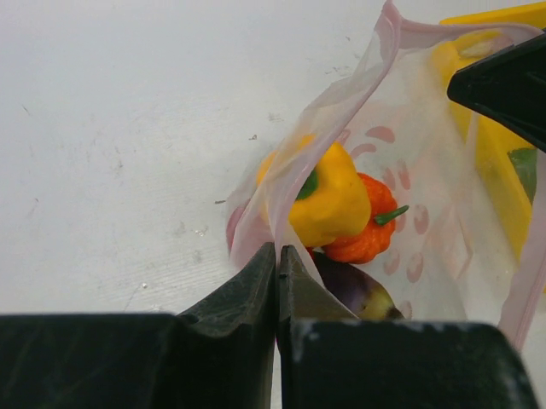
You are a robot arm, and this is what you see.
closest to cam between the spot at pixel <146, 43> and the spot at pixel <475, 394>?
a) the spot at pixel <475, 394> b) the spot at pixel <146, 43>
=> a
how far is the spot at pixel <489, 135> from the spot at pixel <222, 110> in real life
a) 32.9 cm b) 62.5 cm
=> a
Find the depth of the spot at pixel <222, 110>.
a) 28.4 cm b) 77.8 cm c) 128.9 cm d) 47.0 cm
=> d
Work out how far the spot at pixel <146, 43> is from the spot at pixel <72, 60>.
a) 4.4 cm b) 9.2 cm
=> b
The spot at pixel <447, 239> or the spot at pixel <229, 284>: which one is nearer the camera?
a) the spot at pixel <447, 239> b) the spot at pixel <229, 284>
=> b
